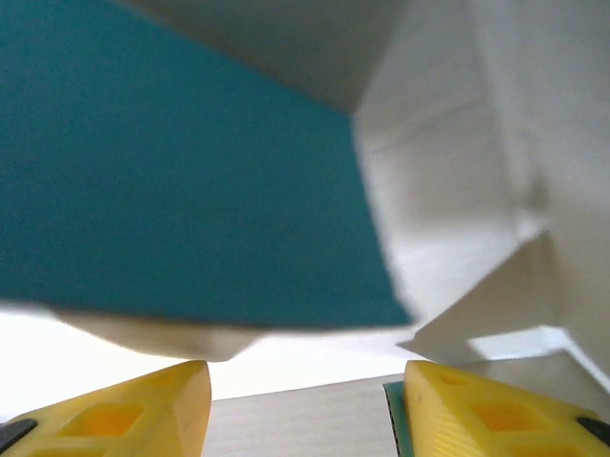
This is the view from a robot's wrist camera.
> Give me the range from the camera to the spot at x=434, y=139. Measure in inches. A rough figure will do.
6
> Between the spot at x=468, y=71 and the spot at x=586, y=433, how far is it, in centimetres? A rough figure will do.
12
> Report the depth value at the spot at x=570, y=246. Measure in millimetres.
106
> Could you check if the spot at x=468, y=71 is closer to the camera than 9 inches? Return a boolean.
True
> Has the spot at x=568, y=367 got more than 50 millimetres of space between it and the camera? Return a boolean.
True
